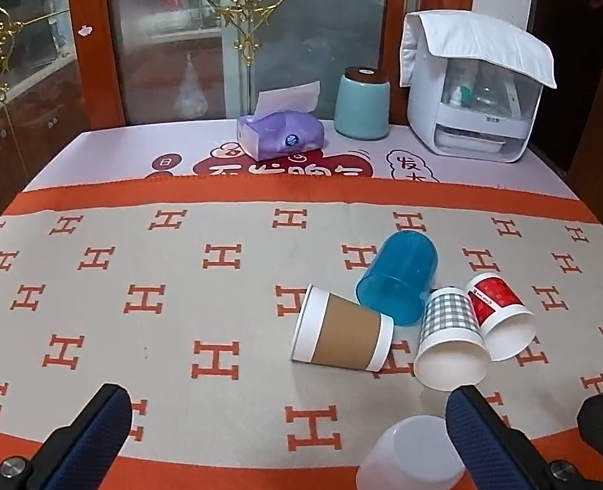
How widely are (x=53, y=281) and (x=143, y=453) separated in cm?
26.8

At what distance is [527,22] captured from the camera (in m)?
0.651

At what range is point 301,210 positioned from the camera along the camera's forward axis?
20.88 inches

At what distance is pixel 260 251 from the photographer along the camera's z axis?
45.8 cm

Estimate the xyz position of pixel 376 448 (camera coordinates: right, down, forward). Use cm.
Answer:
(5.1, 13.4, 21.9)

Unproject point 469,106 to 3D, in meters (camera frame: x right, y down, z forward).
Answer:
(0.318, -0.268, 0.628)

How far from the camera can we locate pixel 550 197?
631 millimetres

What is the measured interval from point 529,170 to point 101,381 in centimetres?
86.9

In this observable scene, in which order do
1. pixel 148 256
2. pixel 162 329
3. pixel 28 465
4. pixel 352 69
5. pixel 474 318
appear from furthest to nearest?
pixel 352 69
pixel 148 256
pixel 162 329
pixel 474 318
pixel 28 465

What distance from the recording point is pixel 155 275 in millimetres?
418

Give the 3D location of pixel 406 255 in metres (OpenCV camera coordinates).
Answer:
(0.110, 0.010, 0.381)

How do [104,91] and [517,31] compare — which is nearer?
[517,31]

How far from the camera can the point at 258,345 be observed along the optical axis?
0.354 meters

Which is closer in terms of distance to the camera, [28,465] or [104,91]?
[28,465]

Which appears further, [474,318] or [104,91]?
[104,91]

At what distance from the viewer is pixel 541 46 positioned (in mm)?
559

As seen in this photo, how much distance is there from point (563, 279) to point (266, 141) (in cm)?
52.0

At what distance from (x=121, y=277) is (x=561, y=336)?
546 mm

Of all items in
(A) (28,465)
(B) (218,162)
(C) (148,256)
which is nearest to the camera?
(A) (28,465)

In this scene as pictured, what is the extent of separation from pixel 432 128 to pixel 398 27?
0.249 metres

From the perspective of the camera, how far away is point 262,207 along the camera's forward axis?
1.736ft

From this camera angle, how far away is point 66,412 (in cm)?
27.6

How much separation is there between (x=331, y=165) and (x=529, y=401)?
18.78 inches
